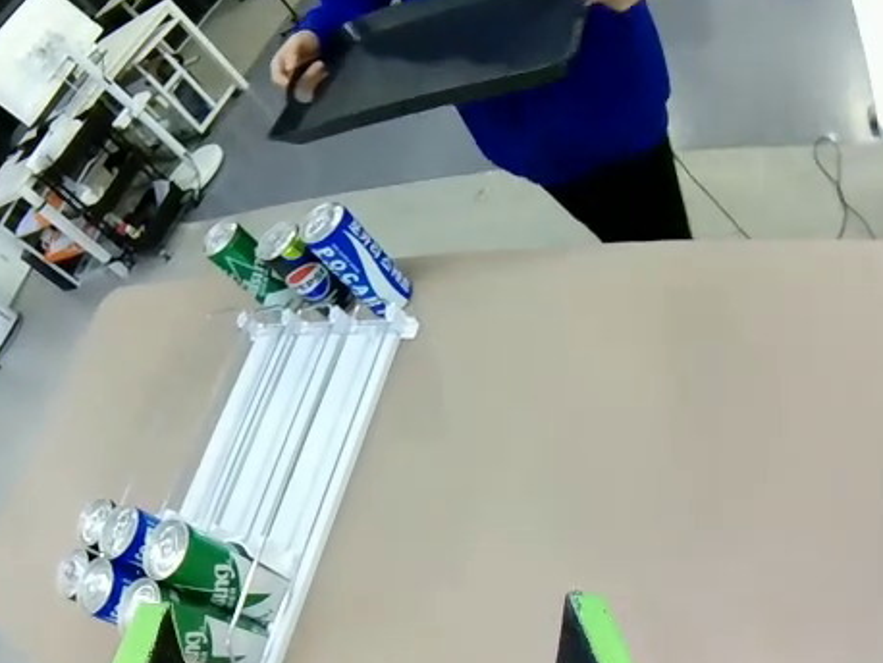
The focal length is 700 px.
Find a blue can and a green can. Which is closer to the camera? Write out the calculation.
Blue can: pixel (342, 245), depth ≈ 65.5 cm
Green can: pixel (226, 241), depth ≈ 74.0 cm
Compare the depths: 65.5 < 74.0
Answer: blue can
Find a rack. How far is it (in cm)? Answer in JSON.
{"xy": [270, 480], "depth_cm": 70.2}
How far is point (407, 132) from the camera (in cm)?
256.2
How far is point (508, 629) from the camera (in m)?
0.497
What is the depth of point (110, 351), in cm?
105.4
